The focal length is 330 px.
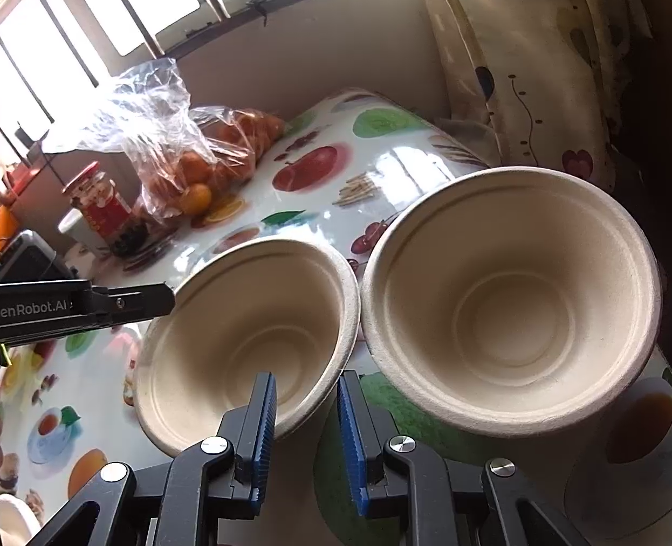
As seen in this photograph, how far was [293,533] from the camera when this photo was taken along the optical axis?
0.12m

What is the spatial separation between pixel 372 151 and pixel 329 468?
0.29 m

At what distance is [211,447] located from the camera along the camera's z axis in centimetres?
7.2

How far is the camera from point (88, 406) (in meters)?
0.22

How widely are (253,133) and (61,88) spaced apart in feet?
1.60

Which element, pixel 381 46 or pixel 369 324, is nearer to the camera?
pixel 369 324

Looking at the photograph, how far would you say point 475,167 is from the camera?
9.83 inches

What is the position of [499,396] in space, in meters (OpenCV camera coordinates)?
(0.073, 0.052, 0.126)

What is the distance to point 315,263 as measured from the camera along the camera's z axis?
174 mm

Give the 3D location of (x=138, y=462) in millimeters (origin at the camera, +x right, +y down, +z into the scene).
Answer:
(-132, 128, 169)

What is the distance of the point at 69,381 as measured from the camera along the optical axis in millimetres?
253

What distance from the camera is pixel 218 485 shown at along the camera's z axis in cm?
6.3

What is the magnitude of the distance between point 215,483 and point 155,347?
129 mm

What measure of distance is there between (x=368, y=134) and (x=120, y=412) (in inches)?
14.45

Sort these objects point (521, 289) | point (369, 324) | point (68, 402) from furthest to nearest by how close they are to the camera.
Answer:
point (68, 402)
point (521, 289)
point (369, 324)

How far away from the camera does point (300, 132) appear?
45.1cm

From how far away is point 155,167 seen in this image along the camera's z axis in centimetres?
36.5

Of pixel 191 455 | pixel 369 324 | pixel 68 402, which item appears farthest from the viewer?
pixel 68 402

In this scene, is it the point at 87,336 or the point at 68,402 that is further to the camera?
the point at 87,336

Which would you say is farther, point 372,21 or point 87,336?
point 372,21

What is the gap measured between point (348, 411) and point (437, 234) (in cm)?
10.6

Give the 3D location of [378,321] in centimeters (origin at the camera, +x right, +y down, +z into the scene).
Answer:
(1.7, 1.9, 13.2)

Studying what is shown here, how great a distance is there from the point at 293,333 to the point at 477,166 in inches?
7.87
